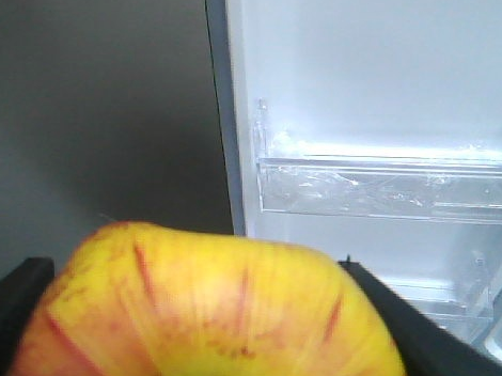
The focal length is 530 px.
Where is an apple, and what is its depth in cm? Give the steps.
Position in the image: (169, 332)
Edge pixels: (26, 330), (387, 330)
Size in the image = 387 - 26 = 361 px
Physical size ≈ 5.7 cm
Distance from the camera = focal length · physical size / size in the image = 530 · 5.7 / 361 = 8.4 cm
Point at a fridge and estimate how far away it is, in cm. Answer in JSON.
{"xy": [375, 49], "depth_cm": 45.2}
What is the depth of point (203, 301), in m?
0.08
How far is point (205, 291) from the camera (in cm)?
8.0
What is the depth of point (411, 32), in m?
0.44
